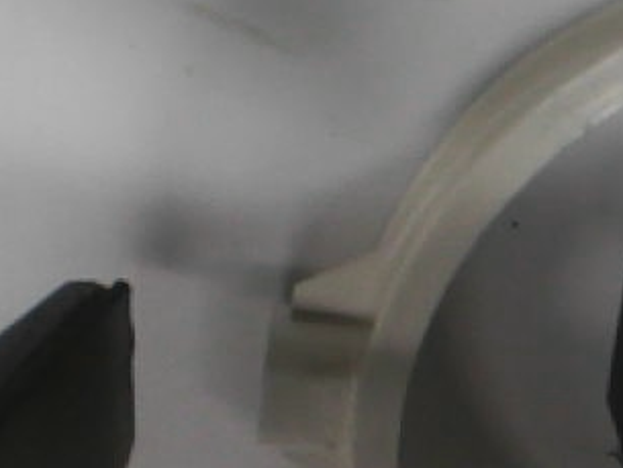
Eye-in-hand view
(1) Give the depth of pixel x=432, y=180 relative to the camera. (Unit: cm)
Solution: 12.9cm
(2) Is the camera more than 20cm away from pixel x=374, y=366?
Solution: No
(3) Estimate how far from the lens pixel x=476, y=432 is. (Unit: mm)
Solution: 147mm
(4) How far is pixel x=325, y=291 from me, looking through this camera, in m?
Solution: 0.135m
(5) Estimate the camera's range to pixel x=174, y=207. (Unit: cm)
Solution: 13.7cm
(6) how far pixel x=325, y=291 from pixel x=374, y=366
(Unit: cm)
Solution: 1.3cm
